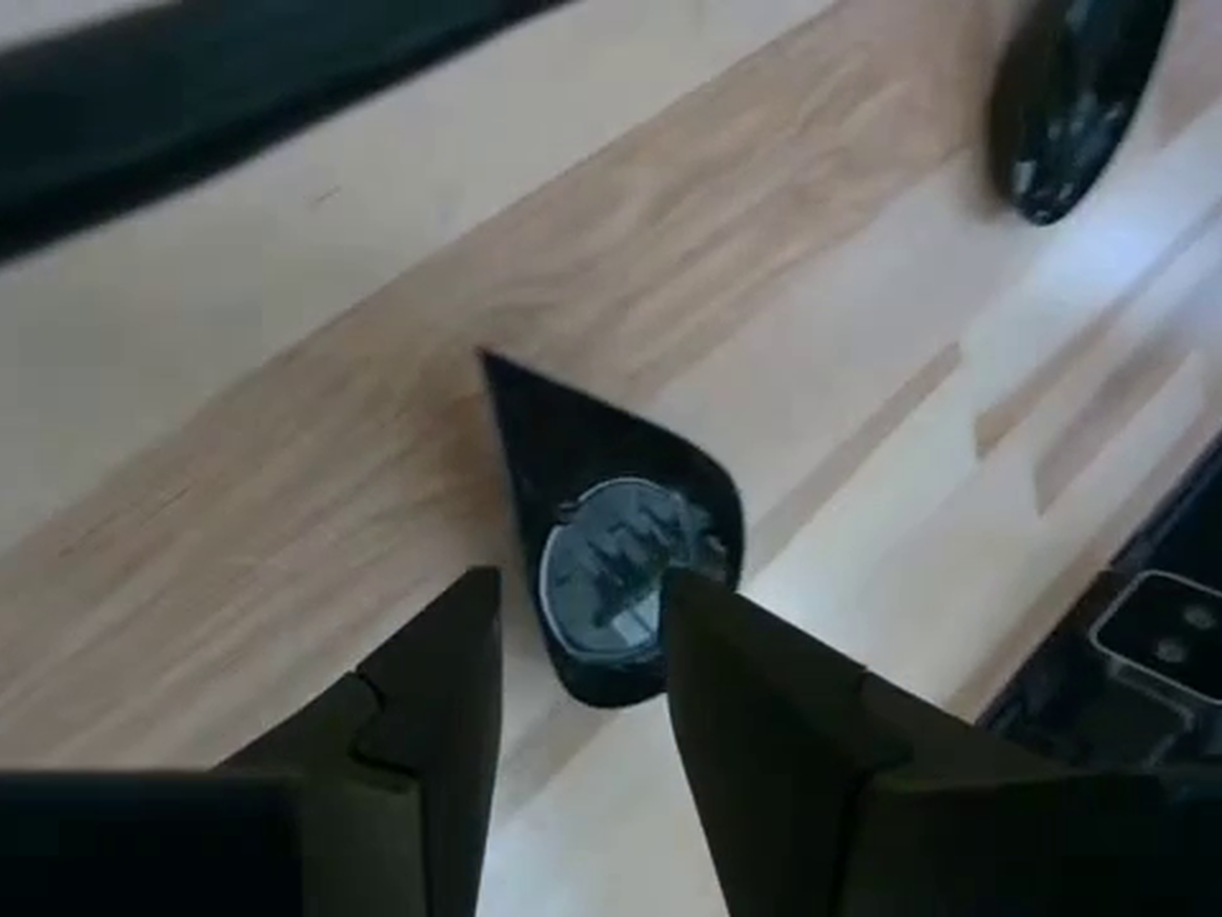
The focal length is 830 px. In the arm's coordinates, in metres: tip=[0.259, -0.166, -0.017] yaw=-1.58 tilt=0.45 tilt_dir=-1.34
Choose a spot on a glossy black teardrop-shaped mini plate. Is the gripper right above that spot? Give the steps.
Glossy black teardrop-shaped mini plate: at (614, 551)
Where the gripper would land: (460, 517)
Error right in the image ≈ 0.027 m
Error up in the image ≈ -0.008 m
Image right, in the arm's axes = (cos(yaw), sin(yaw)) = (cos(-1.58), sin(-1.58)) = (-0.009, -1.000)
Image up, in the arm's axes = (-sin(yaw), cos(yaw)) = (1.000, -0.009)
Move = error right * image right + error up * image up = 0.027 * (-0.009, -1.000) + (-0.008) * (1.000, -0.009) = (-0.008, -0.027) m
New position = tip + move = (0.259, -0.166) + (-0.008, -0.027) = (0.251, -0.193) m
Length of the move = sqrt((-0.008)^2 + (-0.027)^2) = 0.028 m
Lined up (within 0.02 m)? 0.028 >= 0.02, so no
